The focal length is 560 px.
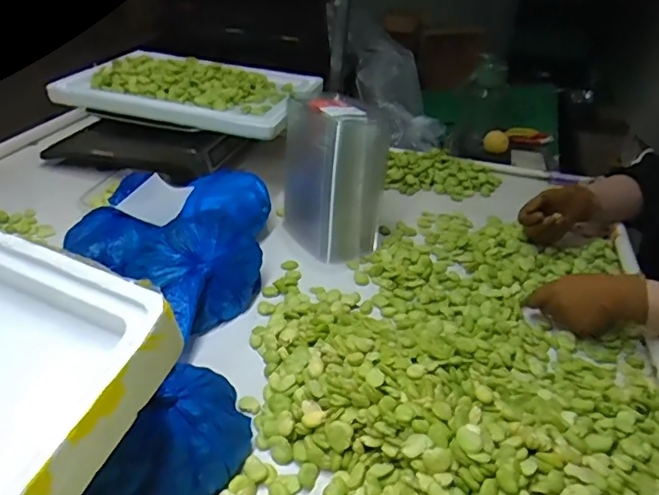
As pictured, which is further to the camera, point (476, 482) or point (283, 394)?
point (283, 394)

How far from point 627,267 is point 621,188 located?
199 millimetres

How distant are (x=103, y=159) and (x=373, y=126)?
51.5 centimetres

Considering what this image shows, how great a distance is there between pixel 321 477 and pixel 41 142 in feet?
2.794

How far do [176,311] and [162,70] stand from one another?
0.575 meters

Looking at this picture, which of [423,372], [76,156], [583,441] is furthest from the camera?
[76,156]

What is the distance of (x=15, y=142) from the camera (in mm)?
1071

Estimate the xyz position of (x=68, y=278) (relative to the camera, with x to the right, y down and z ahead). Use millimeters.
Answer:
(-210, 25, 455)

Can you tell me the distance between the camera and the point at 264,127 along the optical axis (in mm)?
916

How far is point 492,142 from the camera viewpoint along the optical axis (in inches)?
51.27

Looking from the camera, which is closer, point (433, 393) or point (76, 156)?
point (433, 393)

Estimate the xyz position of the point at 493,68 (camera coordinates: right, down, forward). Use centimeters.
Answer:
(38.9, -42.3, 133.5)

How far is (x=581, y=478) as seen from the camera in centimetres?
49.7

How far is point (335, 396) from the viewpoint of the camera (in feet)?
1.909

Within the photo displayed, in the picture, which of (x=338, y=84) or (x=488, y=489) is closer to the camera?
(x=488, y=489)

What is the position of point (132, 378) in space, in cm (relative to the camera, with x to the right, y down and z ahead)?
(-14.0, 9.3, 40.1)

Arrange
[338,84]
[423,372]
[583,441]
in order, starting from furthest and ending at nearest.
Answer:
[338,84], [423,372], [583,441]

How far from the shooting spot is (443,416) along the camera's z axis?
53.5 cm

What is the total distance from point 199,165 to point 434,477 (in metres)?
0.677

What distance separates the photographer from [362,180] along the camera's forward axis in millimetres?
913

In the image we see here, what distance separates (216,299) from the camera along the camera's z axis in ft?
2.307

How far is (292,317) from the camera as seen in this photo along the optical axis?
71.6 centimetres

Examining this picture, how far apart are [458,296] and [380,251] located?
148mm
